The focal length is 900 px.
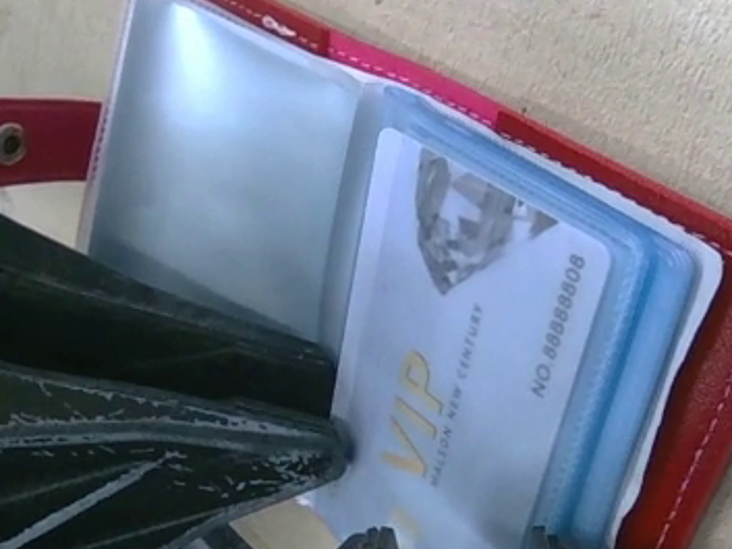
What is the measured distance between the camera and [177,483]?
169 millimetres

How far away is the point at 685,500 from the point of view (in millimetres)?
133

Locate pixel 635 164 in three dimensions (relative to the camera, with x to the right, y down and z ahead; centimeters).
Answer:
(4.2, -1.7, 13.7)

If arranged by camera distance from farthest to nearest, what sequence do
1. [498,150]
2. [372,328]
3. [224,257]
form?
[224,257] > [372,328] > [498,150]

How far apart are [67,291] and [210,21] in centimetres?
6.2

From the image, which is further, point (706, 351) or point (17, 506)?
point (17, 506)

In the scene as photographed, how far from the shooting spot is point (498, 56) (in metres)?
0.15

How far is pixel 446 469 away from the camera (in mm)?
163

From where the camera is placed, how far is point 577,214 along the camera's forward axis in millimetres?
135

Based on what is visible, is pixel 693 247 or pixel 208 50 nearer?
pixel 693 247

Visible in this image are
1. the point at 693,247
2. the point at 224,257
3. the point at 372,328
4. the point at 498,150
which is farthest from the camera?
the point at 224,257

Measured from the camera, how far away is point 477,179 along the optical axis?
0.15 m

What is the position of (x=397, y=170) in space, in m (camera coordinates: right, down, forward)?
(0.006, -0.018, 0.163)

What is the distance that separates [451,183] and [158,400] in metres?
0.06

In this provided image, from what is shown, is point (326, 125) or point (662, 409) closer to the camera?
point (662, 409)

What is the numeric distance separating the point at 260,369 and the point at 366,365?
0.071 feet

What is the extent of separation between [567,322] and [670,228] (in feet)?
0.07

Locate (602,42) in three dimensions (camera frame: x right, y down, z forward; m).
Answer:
(0.037, -0.036, 0.139)

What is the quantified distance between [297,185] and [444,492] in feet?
0.22

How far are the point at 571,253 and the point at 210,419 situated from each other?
2.72 inches

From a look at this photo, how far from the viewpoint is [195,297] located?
21.2cm

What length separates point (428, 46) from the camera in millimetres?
166

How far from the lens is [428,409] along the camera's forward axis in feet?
0.54
